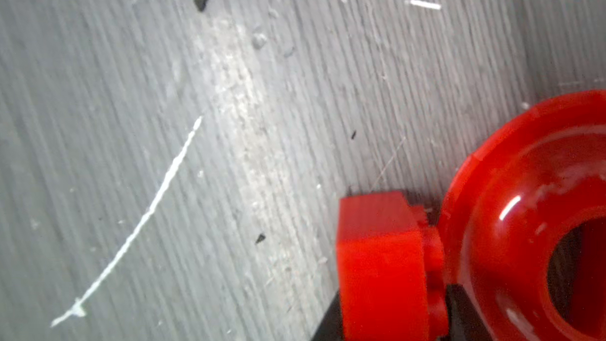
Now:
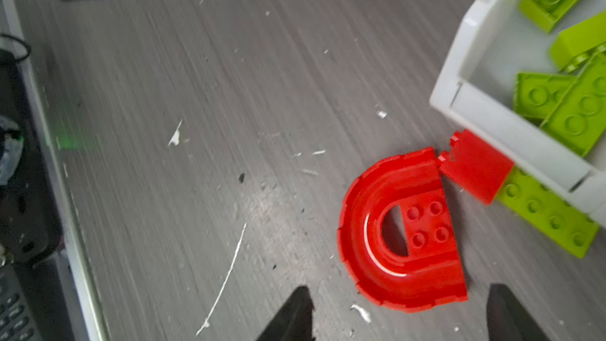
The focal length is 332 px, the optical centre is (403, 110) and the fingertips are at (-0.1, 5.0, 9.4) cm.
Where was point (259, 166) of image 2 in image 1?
out of view
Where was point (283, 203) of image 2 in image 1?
[305, 101]
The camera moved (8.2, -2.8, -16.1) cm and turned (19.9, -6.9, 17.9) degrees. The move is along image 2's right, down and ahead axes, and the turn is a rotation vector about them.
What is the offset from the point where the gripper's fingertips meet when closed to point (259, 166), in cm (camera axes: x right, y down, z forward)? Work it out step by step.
In image 1: out of view, so can't triangulate
Depth ≈ 26.8 cm
Right of the camera ≈ -11.6 cm
Down from the camera ≈ 4.2 cm
From the fingertips = (right, down, depth) - fingertips = (-11.6, 4.2, 26.8) - (-0.1, 5.0, 9.4) = (-11.5, -0.8, 17.4) cm
Between the fingers? no
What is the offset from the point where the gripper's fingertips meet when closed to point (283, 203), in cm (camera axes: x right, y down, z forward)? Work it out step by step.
In image 1: (305, 101)
Lens distortion: small
Corrected for the turn = (305, 101) rotated by (-19.9, 6.9, -17.9) degrees = (362, 243)
Parallax in x = 362 - 283 = 79 px
Pixels from centre = 362 - 403 = -41 px
Depth = (focal length · move right - pixels from centre · move ahead) / parallax = (332 · 8.2 - (-41) · (-16.1)) / 79 = (2722.4 - 660.1) / 79 = 2062.3 / 79 = 26.1 cm
Right of the camera ≈ -9.4 cm
Down from the camera ≈ 6.8 cm
From the fingertips = (right, down, depth) - fingertips = (-9.4, 6.8, 26.1) - (-0.1, 5.0, 9.4) = (-9.3, 1.8, 16.7) cm
Between the fingers? no
